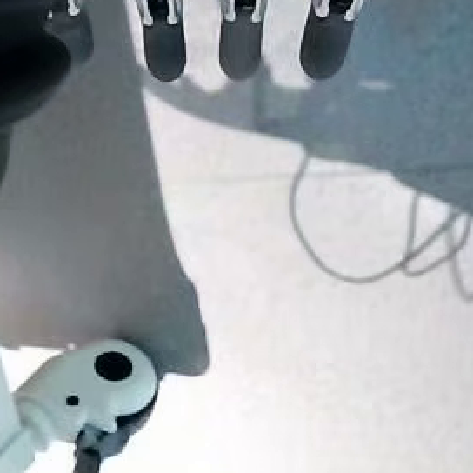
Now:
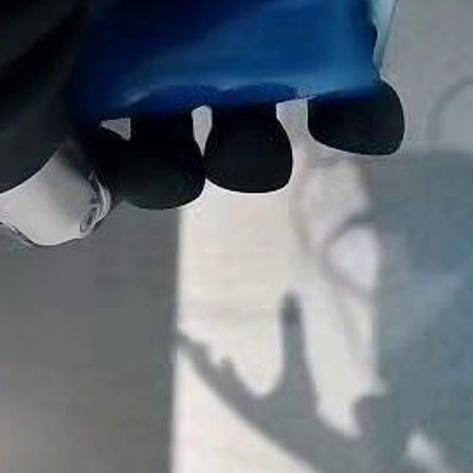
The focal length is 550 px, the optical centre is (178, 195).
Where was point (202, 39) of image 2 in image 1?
moved
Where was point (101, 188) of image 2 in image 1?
on the gripper
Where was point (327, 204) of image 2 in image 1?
out of view
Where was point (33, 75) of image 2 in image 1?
on the gripper
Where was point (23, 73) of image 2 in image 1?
on the gripper
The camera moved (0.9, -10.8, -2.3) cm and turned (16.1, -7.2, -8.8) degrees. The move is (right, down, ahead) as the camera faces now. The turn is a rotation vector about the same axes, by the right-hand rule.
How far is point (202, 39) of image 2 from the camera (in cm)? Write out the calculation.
In image 1: it moved, so can't triangulate
Estimated depth ~ 9.0 cm
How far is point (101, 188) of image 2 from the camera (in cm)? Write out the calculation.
In image 1: it moves with the camera, so can't triangulate
Estimated depth ~ 12.1 cm
